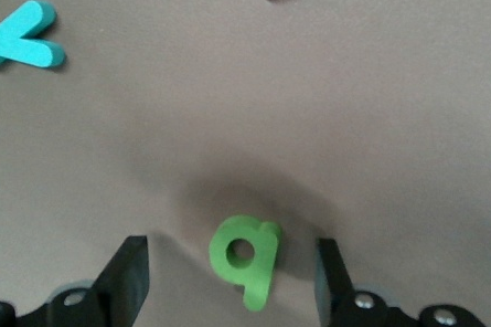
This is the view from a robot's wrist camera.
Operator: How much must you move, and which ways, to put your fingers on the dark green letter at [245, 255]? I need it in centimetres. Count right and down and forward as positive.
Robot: 0.5, -0.3, -0.3
